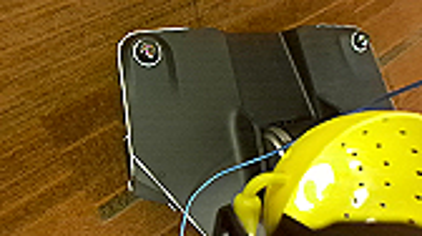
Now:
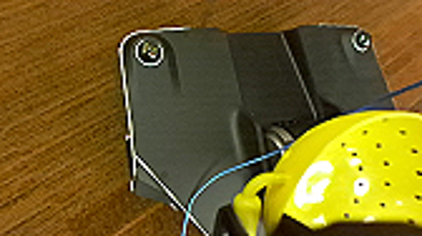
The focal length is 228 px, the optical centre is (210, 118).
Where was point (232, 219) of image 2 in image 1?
on the gripper
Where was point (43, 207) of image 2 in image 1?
[17, 103]
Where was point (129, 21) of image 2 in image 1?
out of view
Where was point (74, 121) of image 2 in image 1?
[49, 26]
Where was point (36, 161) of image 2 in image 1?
[10, 60]
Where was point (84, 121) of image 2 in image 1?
[59, 27]
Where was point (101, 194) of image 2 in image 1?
[75, 97]
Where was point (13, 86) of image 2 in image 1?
out of view
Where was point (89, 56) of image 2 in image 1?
out of view
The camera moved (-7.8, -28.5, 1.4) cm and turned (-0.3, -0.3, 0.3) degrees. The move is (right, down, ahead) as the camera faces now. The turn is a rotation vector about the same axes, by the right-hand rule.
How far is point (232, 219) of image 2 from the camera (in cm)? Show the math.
Same point in image 1: it moves with the camera, so can't triangulate
Depth ~ 12.5 cm
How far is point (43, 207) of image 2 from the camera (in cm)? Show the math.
Same point in image 1: (17, 103)
Lens distortion: small
With the camera's turn undone = (17, 103) rotated by (0.3, 0.3, -0.3) degrees = (19, 103)
Disparity in y = 103 - 207 = -104 px
Pixels from centre = 103 - 118 = -15 px
Depth = (focal length * move down - pixels from centre * move ahead) / disparity = (228 * (-28.5) - (-15) * 1.4) / (-104) = (-6498 - (-21)) / (-104) = -6477 / (-104) = 62.3 cm
